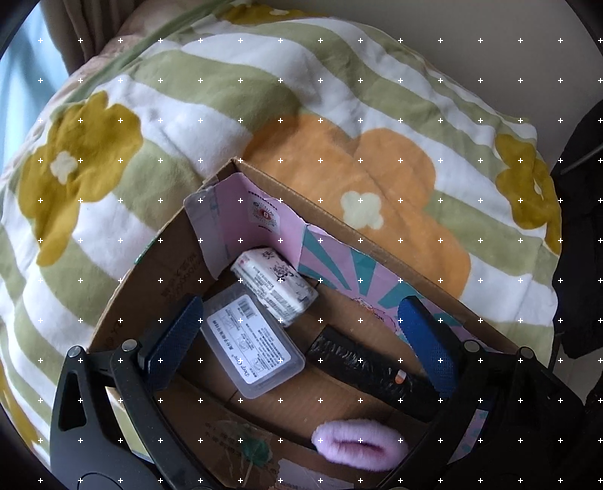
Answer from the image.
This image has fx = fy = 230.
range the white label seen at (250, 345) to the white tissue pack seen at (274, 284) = 0.052 m
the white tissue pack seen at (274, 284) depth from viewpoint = 0.169 m
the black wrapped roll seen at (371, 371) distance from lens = 0.161 m
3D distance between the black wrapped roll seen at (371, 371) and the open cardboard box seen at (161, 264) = 0.179 m
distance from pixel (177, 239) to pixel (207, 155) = 0.104 m
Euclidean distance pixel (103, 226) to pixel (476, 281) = 0.397 m
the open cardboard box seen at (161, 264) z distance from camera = 0.130 m
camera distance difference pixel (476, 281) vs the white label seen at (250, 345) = 0.047 m
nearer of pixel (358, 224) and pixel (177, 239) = pixel (177, 239)
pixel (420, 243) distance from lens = 0.218 m
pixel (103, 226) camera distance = 0.164 m
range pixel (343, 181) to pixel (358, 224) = 0.049 m
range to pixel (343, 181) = 0.234 m
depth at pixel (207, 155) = 0.203 m
